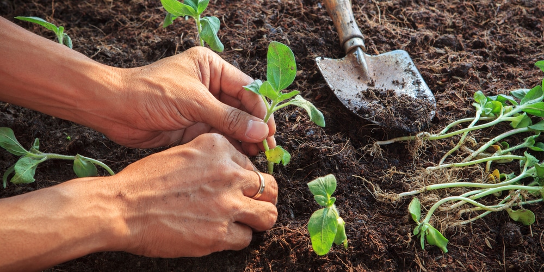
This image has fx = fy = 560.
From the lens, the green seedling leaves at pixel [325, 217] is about 37.6 centimetres away.
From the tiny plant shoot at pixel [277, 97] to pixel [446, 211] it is 15.9 centimetres.
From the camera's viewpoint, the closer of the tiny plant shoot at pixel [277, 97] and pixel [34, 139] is the tiny plant shoot at pixel [277, 97].
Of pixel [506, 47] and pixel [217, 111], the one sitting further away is pixel [506, 47].
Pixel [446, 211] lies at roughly 43.5 centimetres from the camera.
